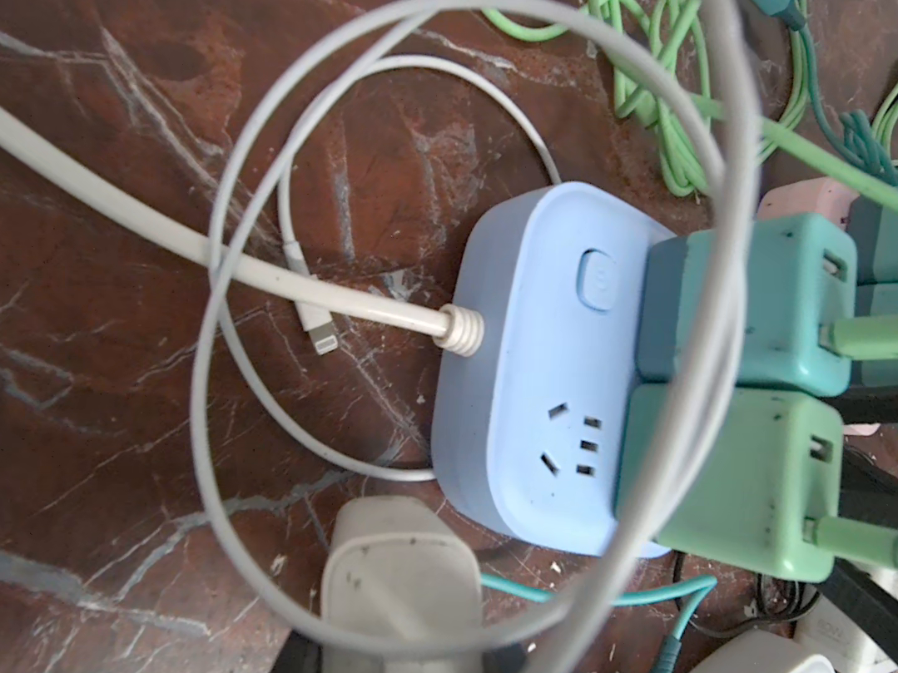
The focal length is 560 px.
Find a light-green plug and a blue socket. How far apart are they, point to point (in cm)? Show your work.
Light-green plug: at (736, 487), depth ≈ 13.7 cm
Blue socket: at (528, 375), depth ≈ 14.8 cm
Gap across the image ≈ 5.4 cm
Depth gap = 14.8 − 13.7 = 1.1 cm
Distance = √(gap across the image² + depth gap²) = √(5.4² + 1.1²) = 5.5 cm
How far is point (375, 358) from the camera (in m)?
0.162
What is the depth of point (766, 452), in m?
0.133
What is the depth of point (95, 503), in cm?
12.5
